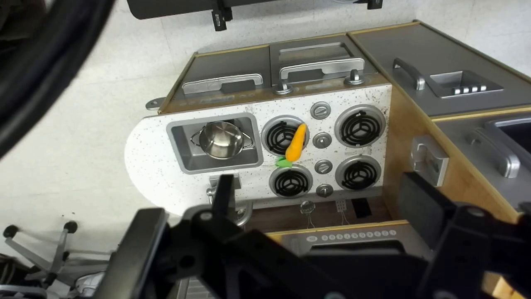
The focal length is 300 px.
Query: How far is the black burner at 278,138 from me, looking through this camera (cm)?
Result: about 85cm
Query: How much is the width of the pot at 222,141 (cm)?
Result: about 13cm
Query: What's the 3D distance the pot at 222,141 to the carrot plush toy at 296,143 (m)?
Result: about 0.22m
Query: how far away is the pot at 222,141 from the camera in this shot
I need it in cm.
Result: about 89cm
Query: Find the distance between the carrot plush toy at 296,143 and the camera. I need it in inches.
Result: about 33in
